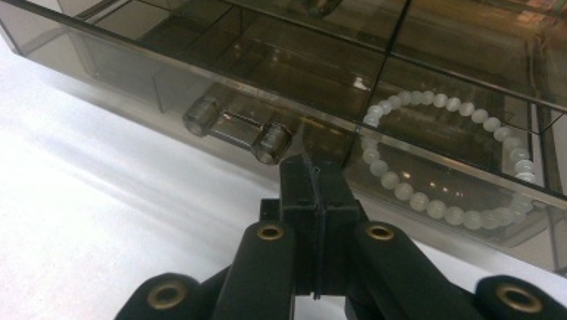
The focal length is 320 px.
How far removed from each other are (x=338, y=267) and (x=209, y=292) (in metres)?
0.03

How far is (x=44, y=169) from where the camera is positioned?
0.14 metres

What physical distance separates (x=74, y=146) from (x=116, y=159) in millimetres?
24

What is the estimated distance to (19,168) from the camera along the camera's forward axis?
0.473 ft

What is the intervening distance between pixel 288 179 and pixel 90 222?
99 mm

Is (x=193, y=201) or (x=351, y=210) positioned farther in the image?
(x=193, y=201)

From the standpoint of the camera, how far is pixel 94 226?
5.19 inches

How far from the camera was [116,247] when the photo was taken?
128mm

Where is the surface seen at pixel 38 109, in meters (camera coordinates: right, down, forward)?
(-0.131, -0.027, 0.166)

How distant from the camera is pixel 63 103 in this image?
171 millimetres

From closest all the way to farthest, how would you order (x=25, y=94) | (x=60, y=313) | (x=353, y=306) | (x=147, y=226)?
1. (x=353, y=306)
2. (x=60, y=313)
3. (x=147, y=226)
4. (x=25, y=94)

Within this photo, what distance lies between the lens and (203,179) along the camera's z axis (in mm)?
152

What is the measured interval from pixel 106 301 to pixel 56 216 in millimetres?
46

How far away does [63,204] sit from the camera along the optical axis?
0.14m

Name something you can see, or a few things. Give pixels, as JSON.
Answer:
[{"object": "handle", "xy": [235, 128]}]

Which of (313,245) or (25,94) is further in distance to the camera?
(25,94)

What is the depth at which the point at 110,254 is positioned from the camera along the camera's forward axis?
12.6 cm

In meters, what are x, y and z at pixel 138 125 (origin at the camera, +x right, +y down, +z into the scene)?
(-0.077, -0.018, 0.167)
